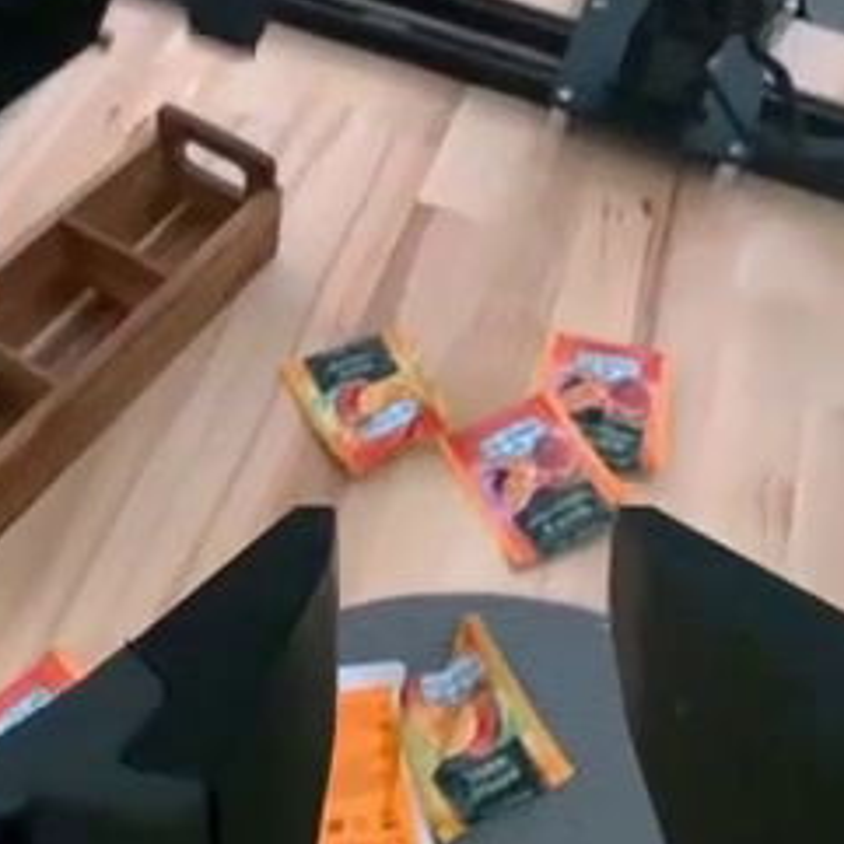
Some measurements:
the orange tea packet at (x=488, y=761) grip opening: 5.6 centimeters.
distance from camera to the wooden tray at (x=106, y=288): 55.5 centimeters.
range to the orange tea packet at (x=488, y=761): 44.3 centimeters.
